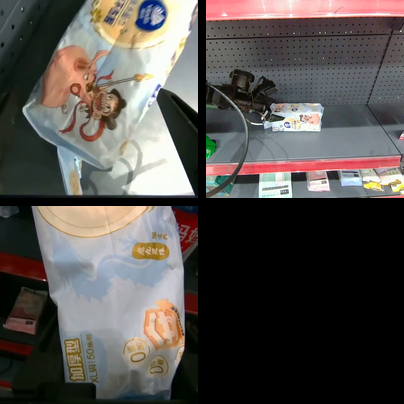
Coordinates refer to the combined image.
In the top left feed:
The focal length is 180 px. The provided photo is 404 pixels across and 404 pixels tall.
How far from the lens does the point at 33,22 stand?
0.821 feet

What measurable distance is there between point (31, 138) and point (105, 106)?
15.1 centimetres

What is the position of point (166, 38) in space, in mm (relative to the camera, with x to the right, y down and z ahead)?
(43, -39, 127)

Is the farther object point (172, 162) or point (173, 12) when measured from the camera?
point (172, 162)

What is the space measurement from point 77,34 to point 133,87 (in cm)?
5.6

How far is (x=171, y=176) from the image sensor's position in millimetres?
208

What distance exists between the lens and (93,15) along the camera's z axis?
0.133m

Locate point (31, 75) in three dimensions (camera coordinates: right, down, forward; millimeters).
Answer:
(-94, -33, 244)

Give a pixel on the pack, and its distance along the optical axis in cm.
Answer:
(104,93), 11.9 cm

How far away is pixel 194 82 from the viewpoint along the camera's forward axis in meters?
0.218

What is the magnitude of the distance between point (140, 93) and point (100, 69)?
30 millimetres

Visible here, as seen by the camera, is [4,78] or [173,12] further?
[4,78]

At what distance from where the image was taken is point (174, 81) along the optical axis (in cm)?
22.1

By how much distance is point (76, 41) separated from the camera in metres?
0.130

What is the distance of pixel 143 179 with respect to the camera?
0.207m

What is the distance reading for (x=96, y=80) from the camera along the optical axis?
0.121 metres

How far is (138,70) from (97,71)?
0.026 metres
